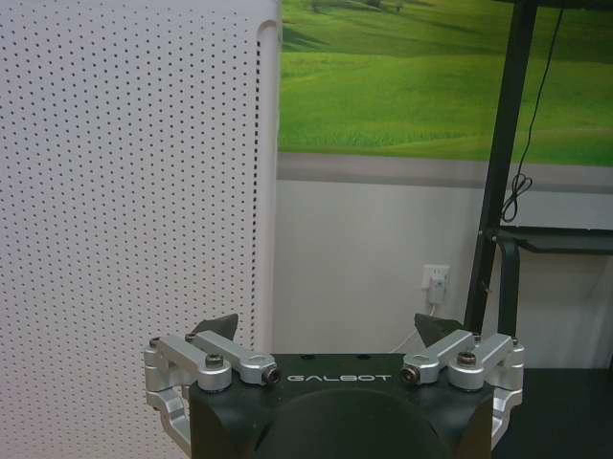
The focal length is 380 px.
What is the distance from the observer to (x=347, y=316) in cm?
128.0

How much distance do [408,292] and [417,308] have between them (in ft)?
0.221

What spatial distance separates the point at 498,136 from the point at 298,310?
80.0 cm

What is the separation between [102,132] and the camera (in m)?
0.615

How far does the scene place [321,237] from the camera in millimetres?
1213

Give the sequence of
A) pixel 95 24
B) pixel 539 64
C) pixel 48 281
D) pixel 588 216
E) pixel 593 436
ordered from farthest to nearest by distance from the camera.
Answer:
pixel 588 216
pixel 539 64
pixel 593 436
pixel 48 281
pixel 95 24

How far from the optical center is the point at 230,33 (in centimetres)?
58.7

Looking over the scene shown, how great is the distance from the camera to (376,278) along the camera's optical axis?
1.249m

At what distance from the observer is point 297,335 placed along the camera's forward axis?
1294 millimetres

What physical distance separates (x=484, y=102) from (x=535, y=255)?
52.9 cm

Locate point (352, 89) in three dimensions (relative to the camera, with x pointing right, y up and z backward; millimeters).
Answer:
(130, 430, -1108)

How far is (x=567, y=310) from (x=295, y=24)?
1.286 m

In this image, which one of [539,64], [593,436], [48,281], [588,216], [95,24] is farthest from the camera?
[588,216]

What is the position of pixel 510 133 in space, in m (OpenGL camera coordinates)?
(0.542, 0.274, -1.005)

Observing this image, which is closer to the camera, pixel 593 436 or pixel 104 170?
pixel 104 170

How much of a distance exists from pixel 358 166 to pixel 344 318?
0.511m

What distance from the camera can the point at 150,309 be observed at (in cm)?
68.9

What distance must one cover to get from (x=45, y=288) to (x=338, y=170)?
80.5 cm

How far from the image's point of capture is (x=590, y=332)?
1310 mm

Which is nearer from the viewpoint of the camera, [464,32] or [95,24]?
[95,24]

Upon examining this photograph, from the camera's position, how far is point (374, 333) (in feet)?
4.249

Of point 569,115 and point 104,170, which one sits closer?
point 104,170

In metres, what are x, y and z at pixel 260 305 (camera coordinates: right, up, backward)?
(-0.091, -0.132, -0.704)
